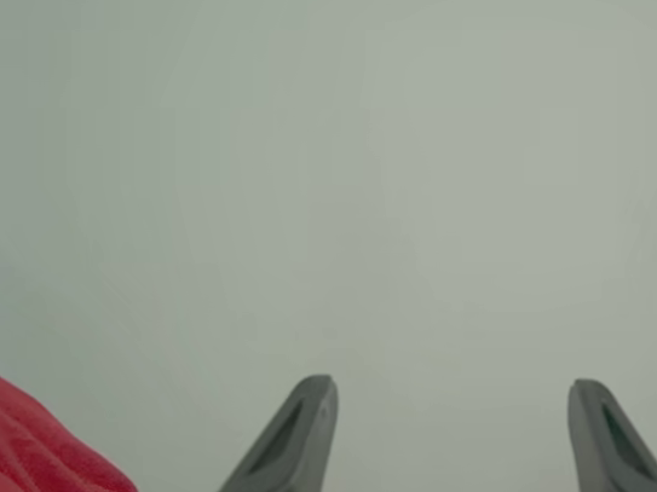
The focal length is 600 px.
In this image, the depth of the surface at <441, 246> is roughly 63.1 cm.
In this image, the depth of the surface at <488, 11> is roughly 58.6 cm.
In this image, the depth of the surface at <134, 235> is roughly 80.9 cm.
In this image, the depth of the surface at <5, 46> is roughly 84.9 cm.
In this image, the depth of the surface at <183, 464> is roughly 82.5 cm.
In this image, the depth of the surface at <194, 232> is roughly 76.9 cm.
